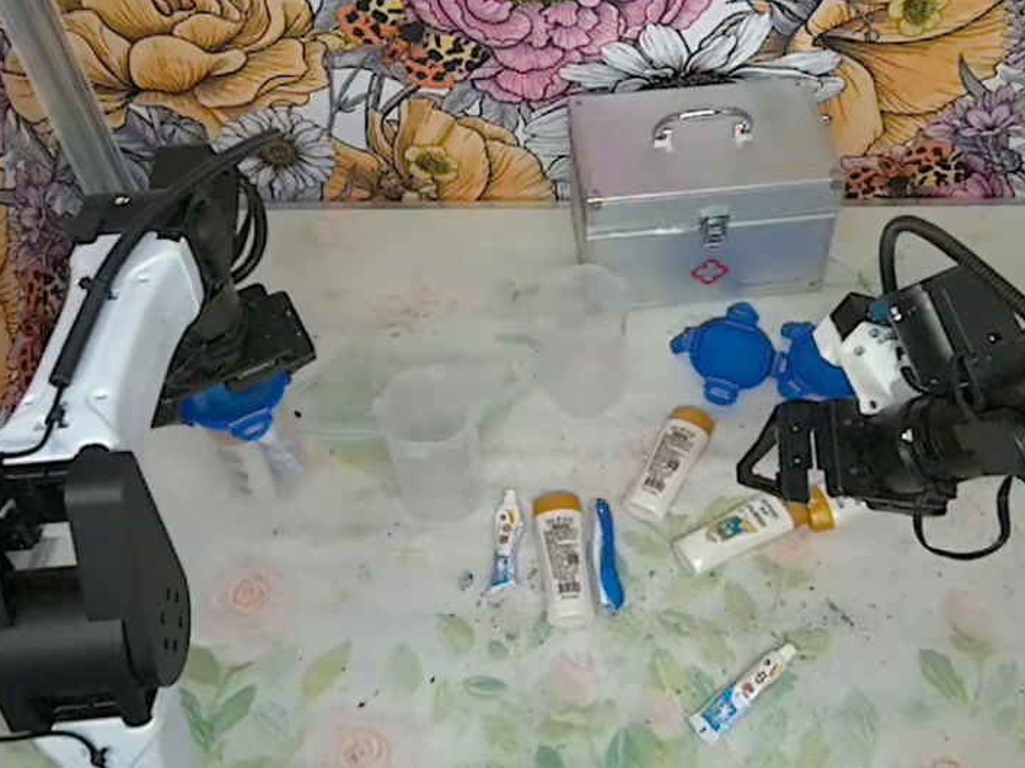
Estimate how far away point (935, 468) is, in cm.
67.6
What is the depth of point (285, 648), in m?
0.92
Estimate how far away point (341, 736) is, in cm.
86.7
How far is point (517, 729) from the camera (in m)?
0.87
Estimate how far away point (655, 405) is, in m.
1.08
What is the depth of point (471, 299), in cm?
115.6
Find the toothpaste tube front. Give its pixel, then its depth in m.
(719, 709), 0.871 m
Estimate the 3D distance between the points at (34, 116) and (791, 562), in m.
0.86
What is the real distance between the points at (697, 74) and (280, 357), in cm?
54.0
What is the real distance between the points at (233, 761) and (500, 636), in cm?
22.5
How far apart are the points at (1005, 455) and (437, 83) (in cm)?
75.2
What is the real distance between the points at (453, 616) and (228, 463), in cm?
22.8
